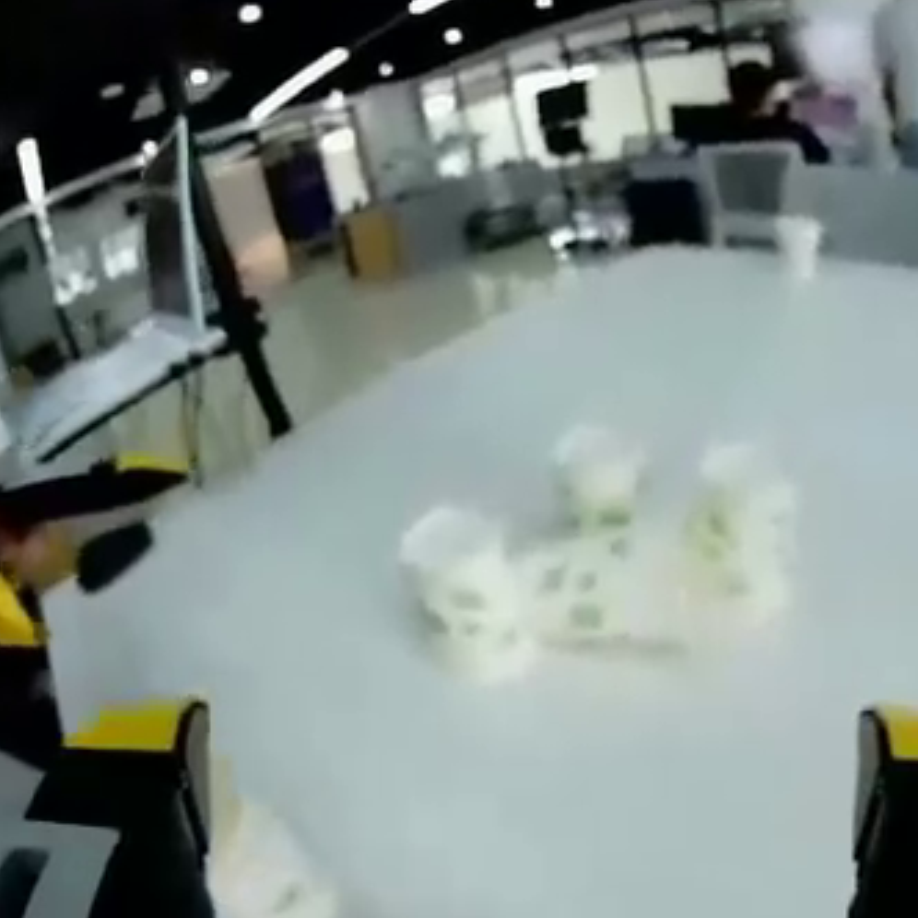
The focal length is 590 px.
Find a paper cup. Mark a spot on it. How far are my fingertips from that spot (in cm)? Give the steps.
Where the fingertips would meet: at (577, 694), depth: about 12.8 cm
Paper cup: at (457, 562), depth: about 28.2 cm
Forward = object depth - fingertip depth = 28.2 - 12.8 = 15.4 cm
Right of the fingertips: about -4.6 cm
Down from the fingertips: about -0.3 cm
Total distance = sqrt(forward^2 + right^2 + down^2) = sqrt(15.4^2 + (-4.6)^2 + (-0.3)^2) = 16.1 cm
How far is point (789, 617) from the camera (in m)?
0.298
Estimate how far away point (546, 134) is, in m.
4.299
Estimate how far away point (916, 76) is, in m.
1.436
